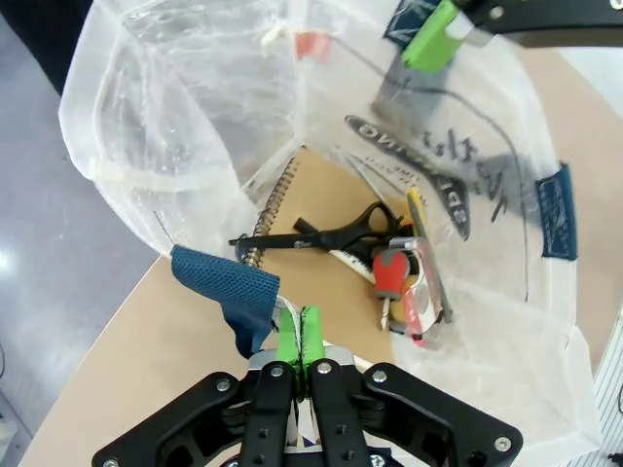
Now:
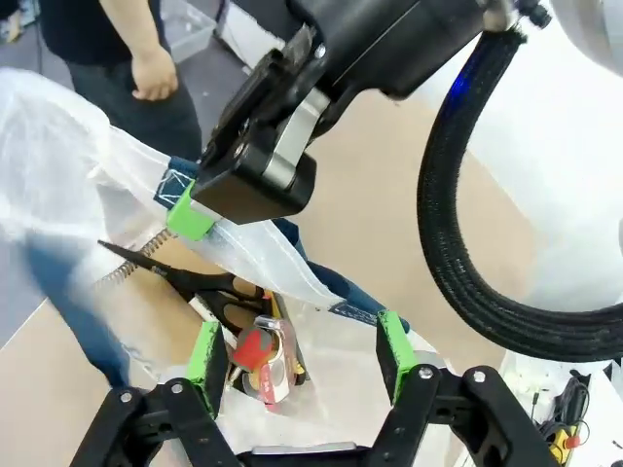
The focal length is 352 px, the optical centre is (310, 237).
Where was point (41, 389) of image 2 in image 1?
[162, 347]
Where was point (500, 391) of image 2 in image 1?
on the gripper
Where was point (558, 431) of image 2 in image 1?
out of view
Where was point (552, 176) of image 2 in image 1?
out of view
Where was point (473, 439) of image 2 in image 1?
on the gripper
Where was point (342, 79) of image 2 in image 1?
moved
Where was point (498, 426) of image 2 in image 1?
on the gripper
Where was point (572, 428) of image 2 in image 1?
out of view
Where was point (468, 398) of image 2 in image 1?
on the gripper
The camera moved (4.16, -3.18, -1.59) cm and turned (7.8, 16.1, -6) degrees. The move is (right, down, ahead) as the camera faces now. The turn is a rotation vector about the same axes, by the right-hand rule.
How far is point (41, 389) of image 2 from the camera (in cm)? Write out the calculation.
In image 1: (162, 347)
Lens distortion: too large to triangulate
Depth ~ 29.1 cm
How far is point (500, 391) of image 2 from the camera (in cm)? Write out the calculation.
In image 1: it moves with the camera, so can't triangulate
Depth ~ 8.6 cm
